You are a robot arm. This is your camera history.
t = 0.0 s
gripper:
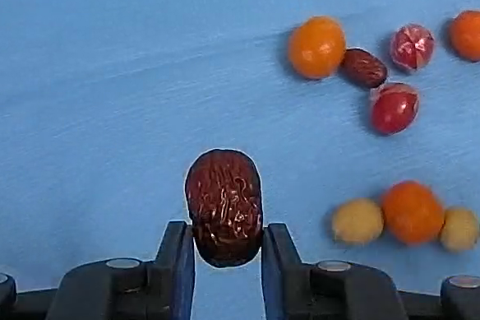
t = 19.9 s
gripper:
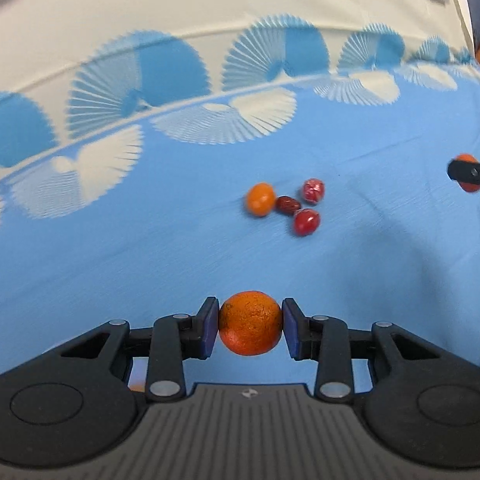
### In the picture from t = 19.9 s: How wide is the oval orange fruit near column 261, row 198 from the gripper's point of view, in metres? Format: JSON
{"result_m": 0.037}

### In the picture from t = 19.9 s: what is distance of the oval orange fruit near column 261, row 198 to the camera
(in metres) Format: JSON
{"result_m": 0.343}

